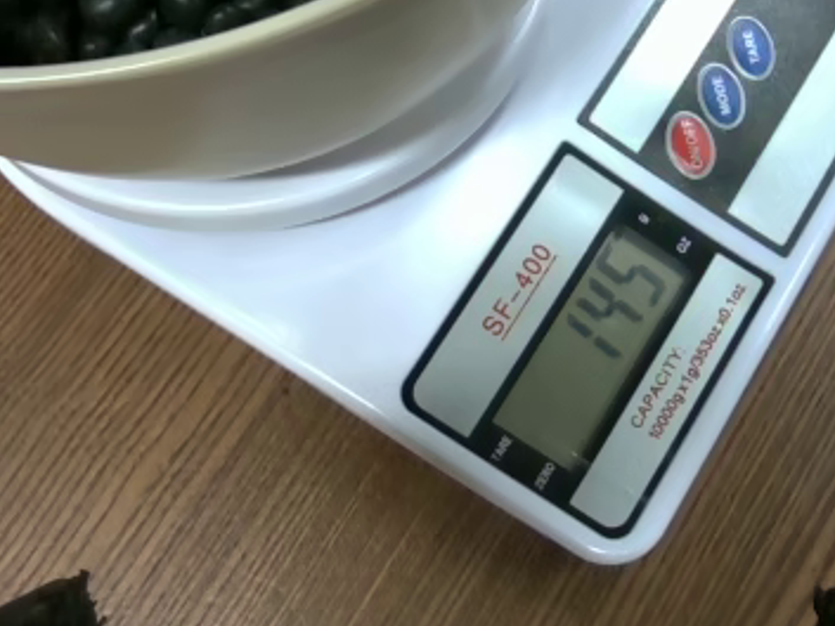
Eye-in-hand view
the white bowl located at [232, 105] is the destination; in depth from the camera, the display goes closer
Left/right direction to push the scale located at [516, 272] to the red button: right.
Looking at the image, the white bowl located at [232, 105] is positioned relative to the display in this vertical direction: up.
